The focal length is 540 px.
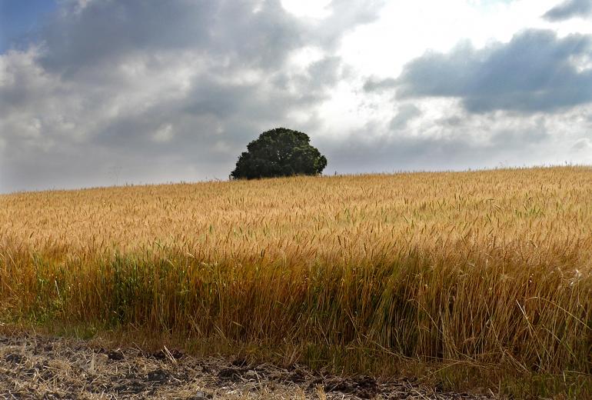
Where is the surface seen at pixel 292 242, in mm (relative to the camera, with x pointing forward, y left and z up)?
(5008, 32, -394)

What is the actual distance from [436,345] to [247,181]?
21573mm

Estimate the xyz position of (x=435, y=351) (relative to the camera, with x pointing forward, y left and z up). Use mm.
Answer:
(4273, -1100, -1191)

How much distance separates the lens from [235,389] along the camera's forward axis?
3875 millimetres

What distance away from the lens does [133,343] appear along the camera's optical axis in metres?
4.82

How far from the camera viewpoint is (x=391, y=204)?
1044cm

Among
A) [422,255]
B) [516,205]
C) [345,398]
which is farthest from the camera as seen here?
[516,205]

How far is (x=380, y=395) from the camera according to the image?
146 inches

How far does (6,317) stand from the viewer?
593 centimetres

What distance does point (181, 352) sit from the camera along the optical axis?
4.55 m

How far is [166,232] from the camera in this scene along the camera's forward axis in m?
6.61

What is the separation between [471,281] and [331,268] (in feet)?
3.69

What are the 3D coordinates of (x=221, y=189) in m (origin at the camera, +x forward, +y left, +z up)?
(20.44, 2.83, 0.39)

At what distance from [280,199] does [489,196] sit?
4967mm

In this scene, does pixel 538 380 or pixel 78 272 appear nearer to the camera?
pixel 538 380

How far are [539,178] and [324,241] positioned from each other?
50.5ft

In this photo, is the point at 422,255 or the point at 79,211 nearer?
the point at 422,255

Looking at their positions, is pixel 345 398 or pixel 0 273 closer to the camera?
pixel 345 398

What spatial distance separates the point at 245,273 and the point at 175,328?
2.79ft

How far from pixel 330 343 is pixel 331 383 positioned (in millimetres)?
462

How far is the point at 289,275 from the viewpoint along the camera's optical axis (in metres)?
4.64

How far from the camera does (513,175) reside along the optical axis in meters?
20.8

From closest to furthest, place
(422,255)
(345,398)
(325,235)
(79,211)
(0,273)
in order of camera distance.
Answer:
(345,398), (422,255), (325,235), (0,273), (79,211)
